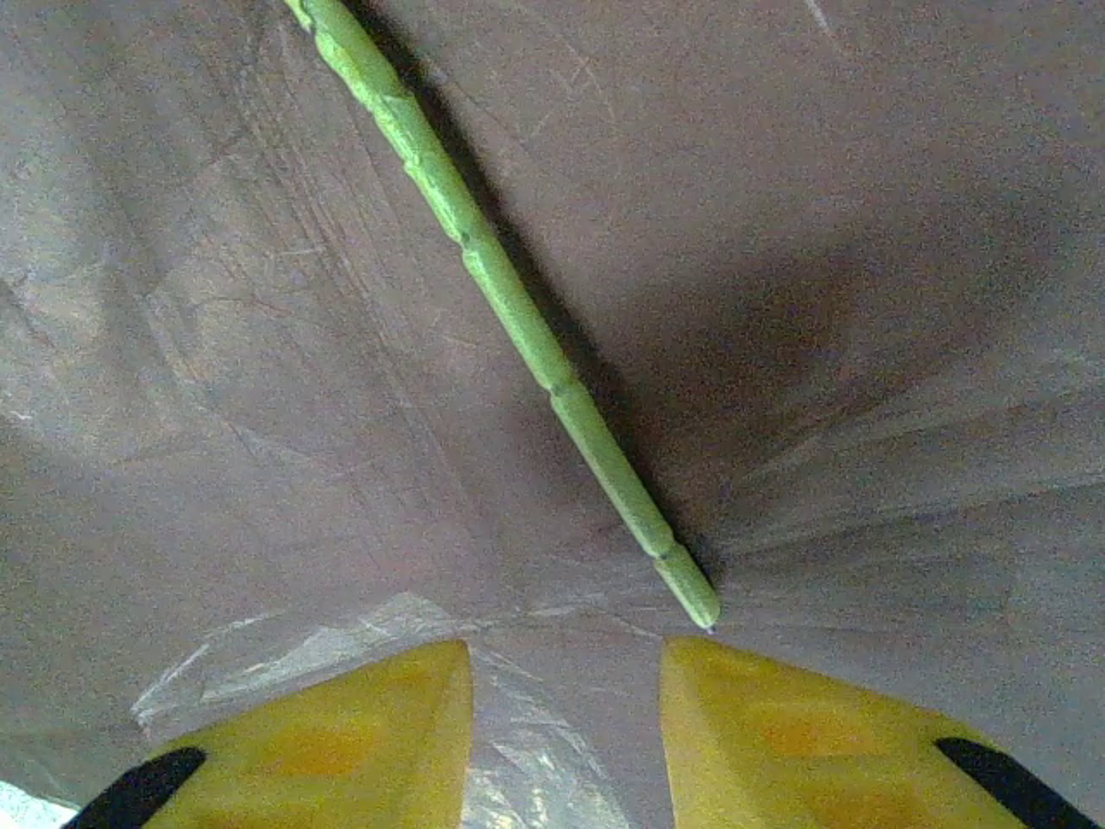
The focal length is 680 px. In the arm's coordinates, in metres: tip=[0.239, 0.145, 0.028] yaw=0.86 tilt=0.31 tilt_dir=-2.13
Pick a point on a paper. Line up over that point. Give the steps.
Paper: at (829, 259)
Going straight down, the gripper lands at: (600, 579)
Gap right in the image ≈ 0.025 m
Gap up in the image ≈ 0.055 m
Image right, in the arm's axes = (cos(yaw), sin(yaw)) = (cos(0.86), sin(0.86)) = (0.652, 0.758)
Image up, in the arm's axes = (-sin(yaw), cos(yaw)) = (-0.758, 0.652)
Move = gap right × image right + gap up × image up = 0.025 × (0.652, 0.758) + 0.055 × (-0.758, 0.652) = (-0.025, 0.055) m
New position = tip + move = (0.239, 0.145) + (-0.025, 0.055) = (0.214, 0.200) m
Distance to move = √((-0.025)² + 0.055²) = 0.060 m
Lined up to begin with (within 0.02 m)? 0.060 ≥ 0.02, so no
